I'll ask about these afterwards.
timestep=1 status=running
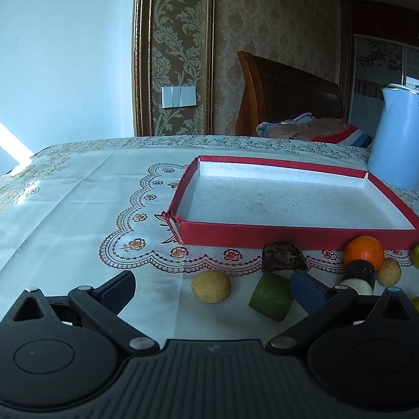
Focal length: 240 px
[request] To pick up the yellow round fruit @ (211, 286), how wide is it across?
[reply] 3.1 centimetres
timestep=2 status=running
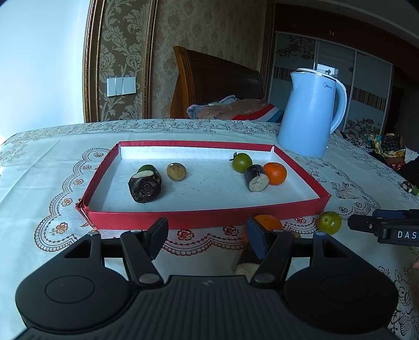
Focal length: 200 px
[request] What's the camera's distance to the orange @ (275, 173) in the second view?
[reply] 30.3 centimetres
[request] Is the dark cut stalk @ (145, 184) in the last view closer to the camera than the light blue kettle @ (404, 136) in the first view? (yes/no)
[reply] Yes
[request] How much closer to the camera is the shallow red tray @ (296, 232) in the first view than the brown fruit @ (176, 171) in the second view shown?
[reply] 6.4 centimetres
